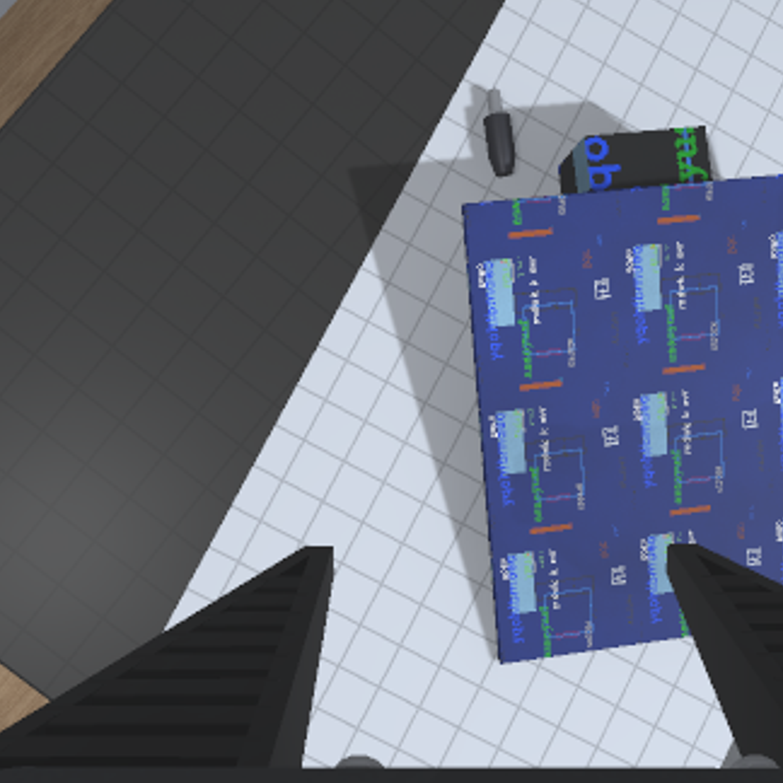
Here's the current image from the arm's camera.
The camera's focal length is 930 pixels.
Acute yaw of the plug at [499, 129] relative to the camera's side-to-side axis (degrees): 83
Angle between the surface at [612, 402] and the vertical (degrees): 77
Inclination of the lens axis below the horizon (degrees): 84
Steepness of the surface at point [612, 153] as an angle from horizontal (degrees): 0
